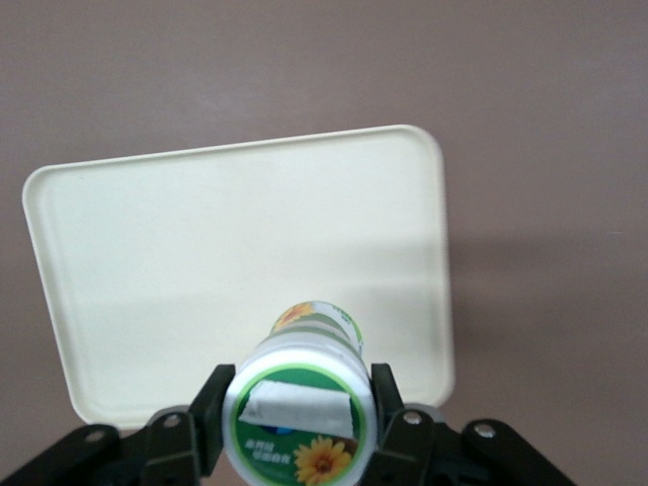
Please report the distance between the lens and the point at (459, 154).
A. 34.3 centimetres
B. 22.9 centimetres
A
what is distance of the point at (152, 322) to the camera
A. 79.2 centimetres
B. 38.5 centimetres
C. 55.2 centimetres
B
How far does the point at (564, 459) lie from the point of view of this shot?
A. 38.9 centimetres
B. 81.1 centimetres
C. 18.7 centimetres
A
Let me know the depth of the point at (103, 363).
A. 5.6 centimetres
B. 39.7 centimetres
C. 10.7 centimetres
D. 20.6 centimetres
B
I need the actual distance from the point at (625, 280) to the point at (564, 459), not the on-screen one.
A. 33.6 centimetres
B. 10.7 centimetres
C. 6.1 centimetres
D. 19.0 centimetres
D
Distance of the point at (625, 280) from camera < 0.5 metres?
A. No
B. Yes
B
